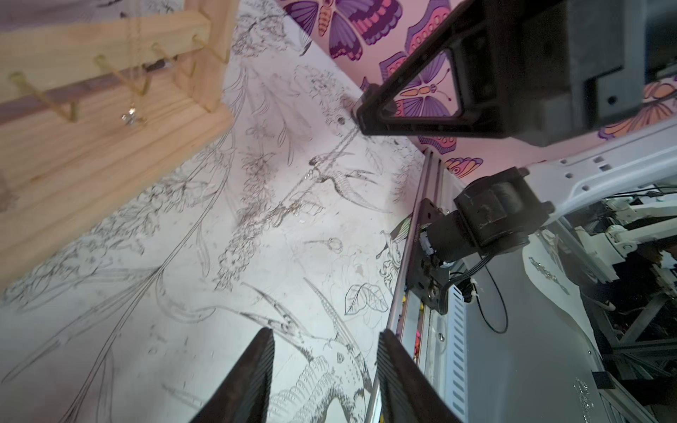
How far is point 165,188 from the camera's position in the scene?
0.21m

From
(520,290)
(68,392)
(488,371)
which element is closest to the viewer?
(68,392)

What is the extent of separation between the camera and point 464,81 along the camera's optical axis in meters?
0.13

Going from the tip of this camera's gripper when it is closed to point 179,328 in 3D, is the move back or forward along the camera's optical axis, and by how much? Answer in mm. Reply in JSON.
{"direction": "forward", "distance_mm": 77}

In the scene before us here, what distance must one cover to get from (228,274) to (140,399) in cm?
8.8

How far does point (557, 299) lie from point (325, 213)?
0.66 meters

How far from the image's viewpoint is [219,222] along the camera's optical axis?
0.738 ft

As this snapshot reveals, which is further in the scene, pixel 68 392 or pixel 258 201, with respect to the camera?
pixel 258 201

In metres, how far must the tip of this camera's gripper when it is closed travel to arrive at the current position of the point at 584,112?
0.13

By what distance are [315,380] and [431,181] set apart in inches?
17.64

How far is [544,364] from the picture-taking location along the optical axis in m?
0.41

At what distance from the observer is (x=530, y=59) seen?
0.11 metres

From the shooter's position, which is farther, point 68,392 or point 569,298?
point 569,298

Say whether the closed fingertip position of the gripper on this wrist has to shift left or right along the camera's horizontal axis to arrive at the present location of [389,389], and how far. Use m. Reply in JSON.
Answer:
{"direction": "right", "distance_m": 0.021}

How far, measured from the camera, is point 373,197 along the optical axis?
379 mm

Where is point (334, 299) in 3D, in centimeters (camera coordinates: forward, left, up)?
(25.3, -0.8, -9.2)

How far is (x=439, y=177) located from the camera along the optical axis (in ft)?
1.83

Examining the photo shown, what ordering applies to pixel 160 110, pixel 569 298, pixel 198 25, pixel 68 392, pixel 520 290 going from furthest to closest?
pixel 569 298, pixel 520 290, pixel 160 110, pixel 198 25, pixel 68 392

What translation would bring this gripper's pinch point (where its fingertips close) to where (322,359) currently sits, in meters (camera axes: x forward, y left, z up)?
(0.121, 0.005, -0.079)

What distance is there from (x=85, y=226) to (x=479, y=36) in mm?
266

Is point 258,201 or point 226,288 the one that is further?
point 258,201

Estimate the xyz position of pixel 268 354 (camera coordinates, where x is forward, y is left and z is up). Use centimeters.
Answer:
(8.7, 2.1, -5.0)

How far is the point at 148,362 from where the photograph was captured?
155 mm

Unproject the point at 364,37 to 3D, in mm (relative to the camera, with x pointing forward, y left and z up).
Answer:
(541, -84, 363)

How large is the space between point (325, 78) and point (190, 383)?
1.623 feet

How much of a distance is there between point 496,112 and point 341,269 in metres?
0.21

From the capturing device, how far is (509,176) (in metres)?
0.29
